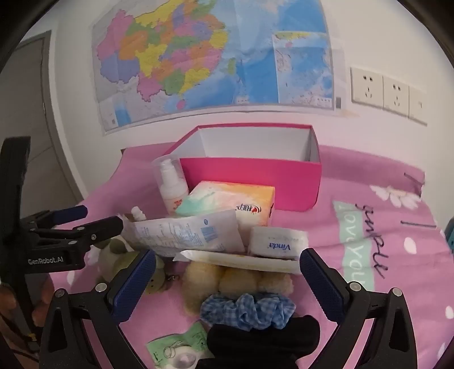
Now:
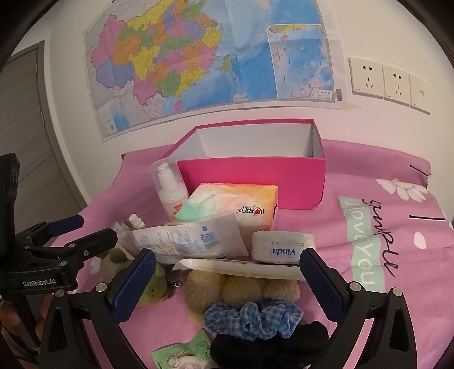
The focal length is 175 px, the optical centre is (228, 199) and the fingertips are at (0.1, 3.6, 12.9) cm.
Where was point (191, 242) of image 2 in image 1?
[192, 235]
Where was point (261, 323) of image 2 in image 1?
[256, 314]
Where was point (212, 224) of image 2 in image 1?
[213, 219]
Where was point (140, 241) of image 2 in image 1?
[142, 232]
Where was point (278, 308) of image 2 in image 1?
[272, 299]
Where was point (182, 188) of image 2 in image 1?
[183, 184]
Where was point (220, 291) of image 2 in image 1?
[217, 283]
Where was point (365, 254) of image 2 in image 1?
[356, 255]
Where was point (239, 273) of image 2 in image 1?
[236, 265]
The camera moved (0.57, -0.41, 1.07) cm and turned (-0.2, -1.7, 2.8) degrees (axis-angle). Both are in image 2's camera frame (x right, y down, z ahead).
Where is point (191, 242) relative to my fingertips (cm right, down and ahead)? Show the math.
In image 1: (192, 235)
Lens distortion: small
With the camera's turn undone = (192, 235) rotated by (0.2, 1.7, -2.8) degrees = (199, 236)
Shift in x = 199 - 191 = 8 px, too small to triangulate
Depth by eye: about 15.9 cm
Right of the camera: about -3.5 cm
Down from the camera: about 4.0 cm
Offset = (right, down, depth) - fingertips = (-3.5, 4.0, 15.9) - (0.1, 3.6, 12.9) = (-3.6, 0.4, 3.0) cm
Between the fingers? no
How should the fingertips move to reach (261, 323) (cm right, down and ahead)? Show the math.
In image 1: (256, 314)
Lens distortion: too large to triangulate
Depth by eye: about 11.0 cm
Right of the camera: about 2.6 cm
Down from the camera: about 9.7 cm
Offset = (right, down, depth) - fingertips = (2.6, 9.7, 11.0) - (0.1, 3.6, 12.9) = (2.5, 6.1, -1.9) cm
Between the fingers? no
